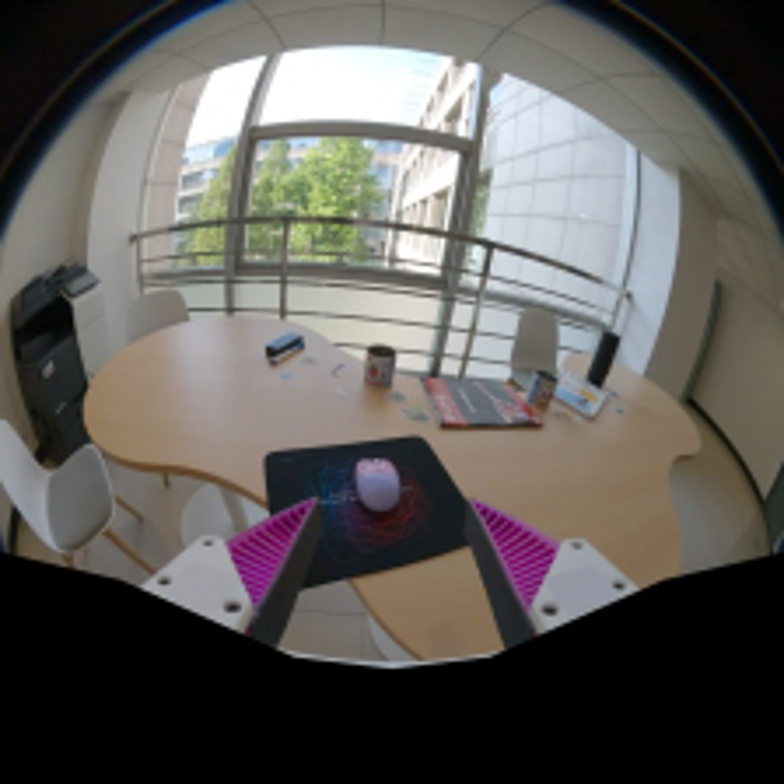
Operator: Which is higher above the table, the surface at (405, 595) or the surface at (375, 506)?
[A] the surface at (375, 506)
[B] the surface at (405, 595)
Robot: A
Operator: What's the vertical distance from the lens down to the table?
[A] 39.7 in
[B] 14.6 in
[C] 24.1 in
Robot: B
